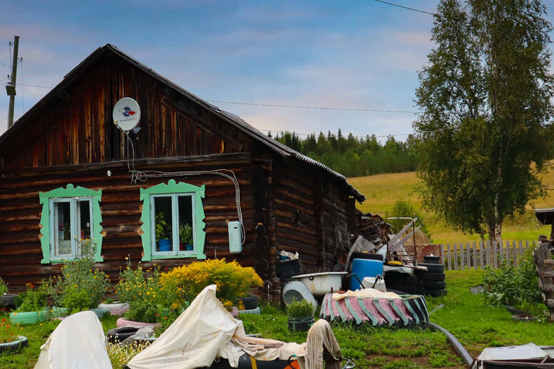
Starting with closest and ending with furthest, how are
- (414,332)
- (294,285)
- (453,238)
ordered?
(414,332) < (294,285) < (453,238)

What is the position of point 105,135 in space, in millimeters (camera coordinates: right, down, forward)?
(-4378, -1250, 17840)

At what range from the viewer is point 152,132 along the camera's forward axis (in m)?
17.6

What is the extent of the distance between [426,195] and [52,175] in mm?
19956

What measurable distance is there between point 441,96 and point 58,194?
1995cm

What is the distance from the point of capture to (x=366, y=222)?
97.0 feet

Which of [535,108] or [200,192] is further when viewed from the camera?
[535,108]

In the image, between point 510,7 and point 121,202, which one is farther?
point 510,7

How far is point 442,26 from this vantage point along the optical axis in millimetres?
32441

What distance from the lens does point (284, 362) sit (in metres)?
9.55

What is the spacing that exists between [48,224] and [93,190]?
1.52 meters

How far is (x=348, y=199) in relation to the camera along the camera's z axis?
25877 mm

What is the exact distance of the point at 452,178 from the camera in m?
31.8

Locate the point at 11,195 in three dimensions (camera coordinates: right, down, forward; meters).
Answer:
(-6.98, 0.30, 18.26)

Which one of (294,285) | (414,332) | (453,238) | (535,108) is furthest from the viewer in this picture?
(453,238)

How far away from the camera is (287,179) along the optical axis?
18382mm

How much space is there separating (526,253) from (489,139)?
36.9ft

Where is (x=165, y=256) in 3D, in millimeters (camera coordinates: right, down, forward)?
(-2740, 1756, 17157)

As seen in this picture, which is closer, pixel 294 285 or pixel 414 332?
pixel 414 332

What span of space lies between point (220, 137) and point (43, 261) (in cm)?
563

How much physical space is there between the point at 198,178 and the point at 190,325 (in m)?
7.59

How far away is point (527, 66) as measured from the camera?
30.7 meters

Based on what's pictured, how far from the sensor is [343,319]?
13.6m
